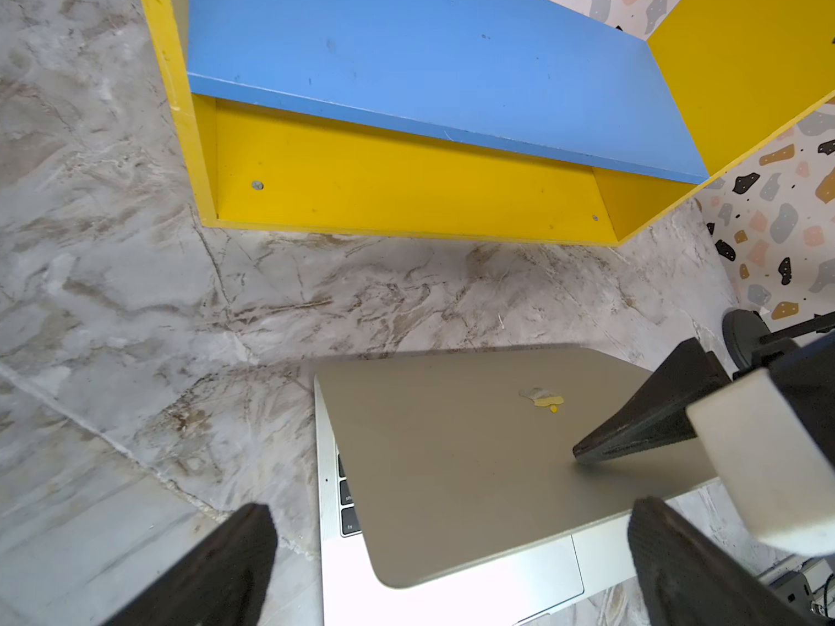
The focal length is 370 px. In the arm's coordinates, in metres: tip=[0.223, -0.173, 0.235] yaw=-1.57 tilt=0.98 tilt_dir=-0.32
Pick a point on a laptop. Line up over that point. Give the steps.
Laptop: pixel (468, 523)
Spot straight below the gripper: (373, 507)
Gap right in the picture ≈ 0.035 m
Gap up in the picture ≈ -0.006 m
Picture right, in the arm's axes = (cos(yaw), sin(yaw)) = (cos(-1.57), sin(-1.57)) = (0.001, -1.000)
Picture up, in the arm's axes = (-sin(yaw), cos(yaw)) = (1.000, 0.001)
Move = gap right × picture right + gap up × picture up = 0.035 × (0.001, -1.000) + (-0.006) × (1.000, 0.001) = (-0.006, -0.035) m
Goal = tip + move = (0.223, -0.173) + (-0.006, -0.035) = (0.217, -0.208) m
Distance to move = √((-0.006)² + (-0.035)²) = 0.036 m
Lined up to begin with (within 0.02 m)? 0.036 ≥ 0.02, so no
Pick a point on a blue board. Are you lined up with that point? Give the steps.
Blue board: pixel (432, 51)
Spot straight below the gripper: (373, 507)
Gap right in the picture ≈ 0.016 m
Gap up in the picture ≈ 0.294 m
Picture right, in the arm's axes = (cos(yaw), sin(yaw)) = (cos(-1.57), sin(-1.57)) = (0.001, -1.000)
Picture up, in the arm's axes = (-sin(yaw), cos(yaw)) = (1.000, 0.001)
Move = gap right × picture right + gap up × picture up = 0.016 × (0.001, -1.000) + 0.294 × (1.000, 0.001) = (0.294, -0.016) m
Goal = tip + move = (0.223, -0.173) + (0.294, -0.016) = (0.517, -0.189) m
Distance to move = √(0.294² + (-0.016)²) = 0.294 m
Lined up (within 0.02 m)? 0.294 ≥ 0.02, so no
